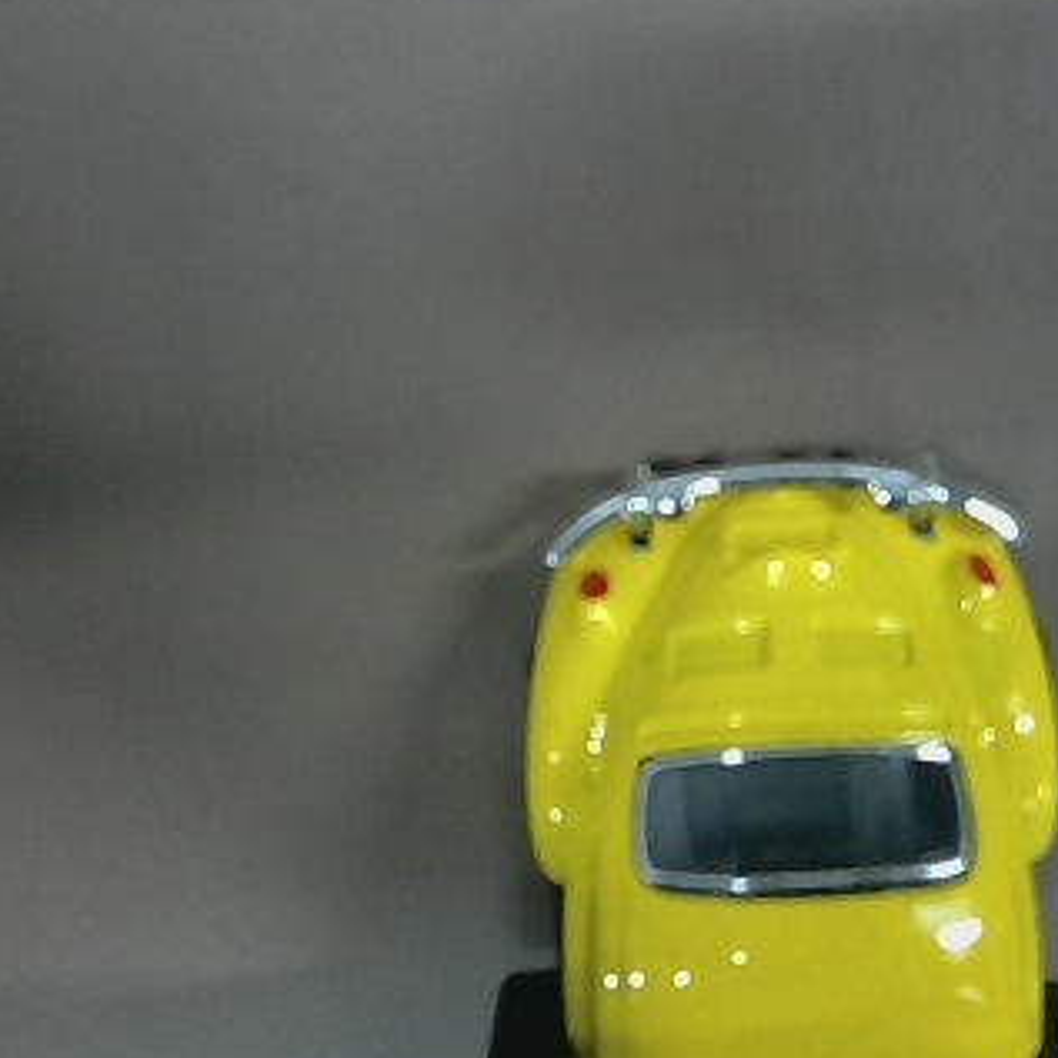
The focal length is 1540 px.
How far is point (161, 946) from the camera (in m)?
0.157
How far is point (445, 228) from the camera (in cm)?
13.4
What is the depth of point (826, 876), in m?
0.128
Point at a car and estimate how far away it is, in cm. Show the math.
Location: (796, 882)
Endpoints: (563, 884), (1033, 880)
Span in the image = √((1033 - 563)² + (884 - 880)²) = 470 px
True span ≈ 4.1 cm
Depth = focal length · true span / span in the image = 1540 · 4.1 / 470 = 13.4 cm
